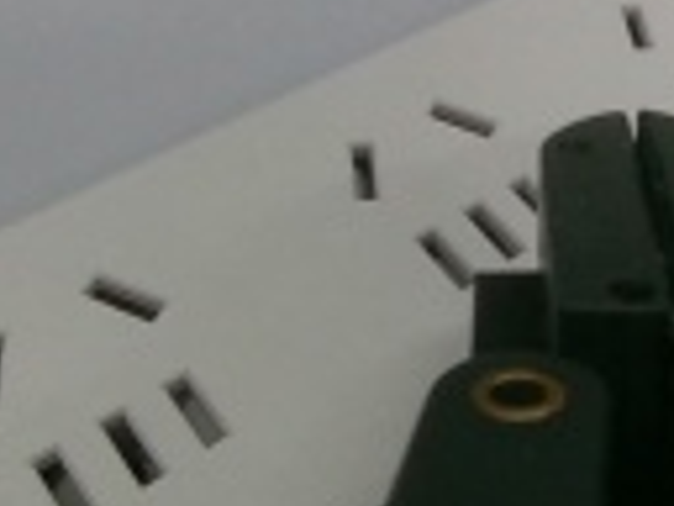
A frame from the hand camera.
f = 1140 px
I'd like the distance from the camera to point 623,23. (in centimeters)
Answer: Approximately 14.0cm.
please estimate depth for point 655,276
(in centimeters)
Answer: Approximately 7.9cm.
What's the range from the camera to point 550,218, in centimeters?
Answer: Approximately 8.7cm.
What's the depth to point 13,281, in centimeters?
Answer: Approximately 11.7cm.
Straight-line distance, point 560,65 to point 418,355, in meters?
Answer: Approximately 0.044m.
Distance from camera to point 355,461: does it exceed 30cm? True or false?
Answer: False.
